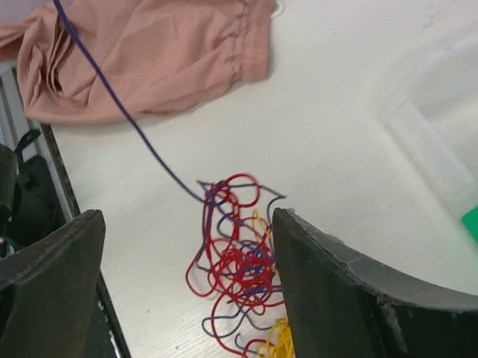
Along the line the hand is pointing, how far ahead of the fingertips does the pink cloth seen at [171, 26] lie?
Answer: 35.9 cm
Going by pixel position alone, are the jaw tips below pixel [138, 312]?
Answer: No
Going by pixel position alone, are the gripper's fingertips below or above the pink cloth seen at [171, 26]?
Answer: Below
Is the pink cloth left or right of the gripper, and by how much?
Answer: Left by 2.1 cm
